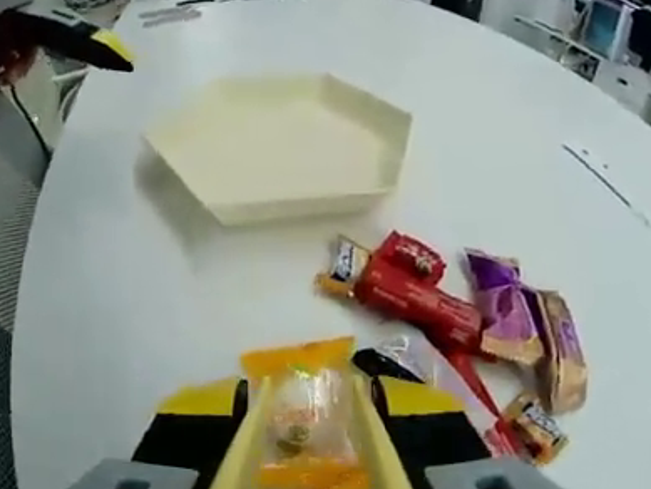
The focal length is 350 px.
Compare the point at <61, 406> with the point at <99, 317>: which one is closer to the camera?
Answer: the point at <61, 406>
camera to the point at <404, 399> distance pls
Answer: 9.1 cm
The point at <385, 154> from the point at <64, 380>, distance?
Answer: 27.9 cm
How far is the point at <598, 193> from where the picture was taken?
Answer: 30.7 cm
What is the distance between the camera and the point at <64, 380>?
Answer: 13.8 cm
